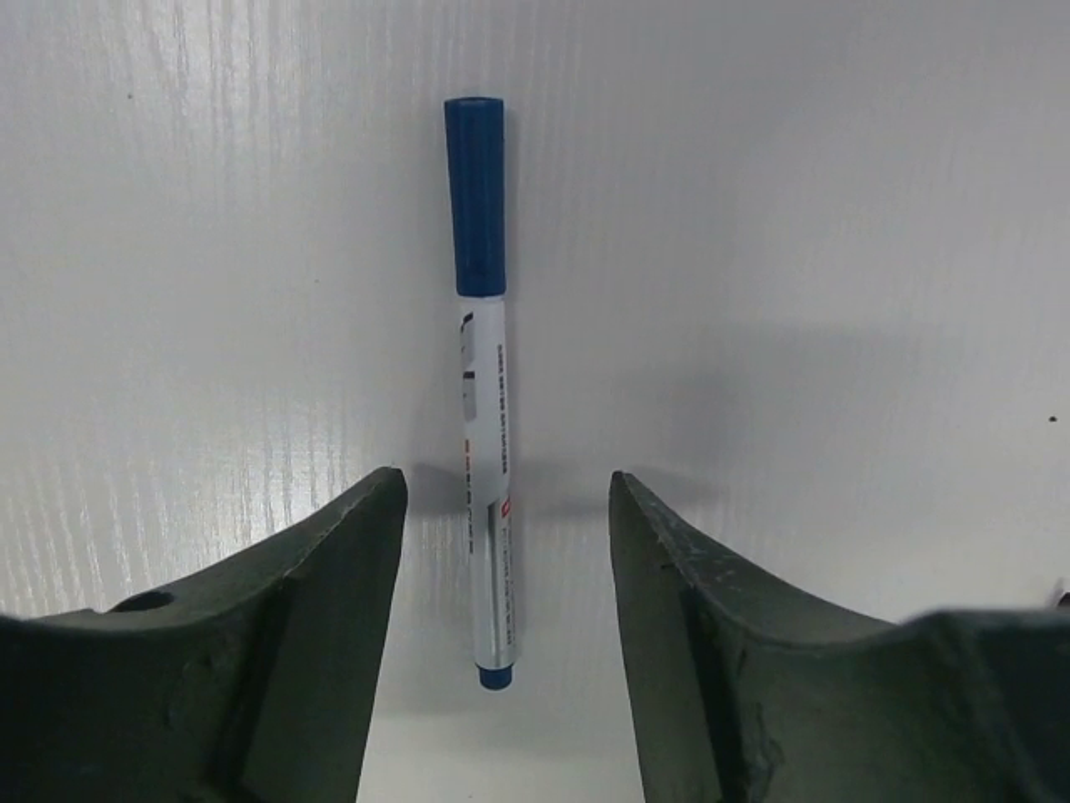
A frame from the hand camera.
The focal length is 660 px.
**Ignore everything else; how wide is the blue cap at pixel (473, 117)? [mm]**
11 mm

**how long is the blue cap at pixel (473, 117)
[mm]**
40 mm

